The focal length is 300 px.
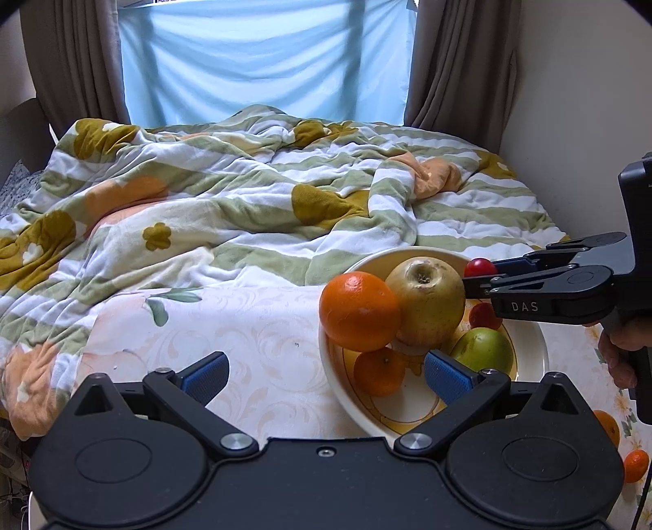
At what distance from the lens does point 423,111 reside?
1123 millimetres

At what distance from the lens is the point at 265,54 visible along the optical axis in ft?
3.284

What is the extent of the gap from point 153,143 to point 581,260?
873 millimetres

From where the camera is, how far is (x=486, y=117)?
42.59 inches

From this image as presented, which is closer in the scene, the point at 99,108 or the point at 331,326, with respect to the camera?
the point at 331,326

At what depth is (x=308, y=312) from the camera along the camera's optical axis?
10.67 inches

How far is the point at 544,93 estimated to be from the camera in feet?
2.414

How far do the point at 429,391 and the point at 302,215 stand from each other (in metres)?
0.480

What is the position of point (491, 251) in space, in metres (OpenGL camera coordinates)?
(0.340, 0.069, -0.562)

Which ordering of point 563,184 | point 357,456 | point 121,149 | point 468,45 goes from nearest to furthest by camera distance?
point 357,456 → point 121,149 → point 563,184 → point 468,45

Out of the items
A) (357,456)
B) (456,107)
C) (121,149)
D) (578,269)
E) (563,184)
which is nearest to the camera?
(357,456)

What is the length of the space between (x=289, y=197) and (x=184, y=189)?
0.964ft

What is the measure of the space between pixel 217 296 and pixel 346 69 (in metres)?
1.271

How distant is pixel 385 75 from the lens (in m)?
1.125

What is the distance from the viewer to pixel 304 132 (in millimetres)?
930

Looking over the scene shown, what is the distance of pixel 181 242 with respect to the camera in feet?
1.865

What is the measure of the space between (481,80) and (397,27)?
17.09 inches

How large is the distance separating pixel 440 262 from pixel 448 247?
1.419ft

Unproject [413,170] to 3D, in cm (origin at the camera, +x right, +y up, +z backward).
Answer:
(23.6, 31.1, -75.9)

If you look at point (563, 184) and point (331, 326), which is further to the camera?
point (563, 184)

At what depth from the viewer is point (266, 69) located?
3.459 feet

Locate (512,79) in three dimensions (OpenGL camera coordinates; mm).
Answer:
(765, 848, -861)

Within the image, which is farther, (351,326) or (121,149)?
(121,149)
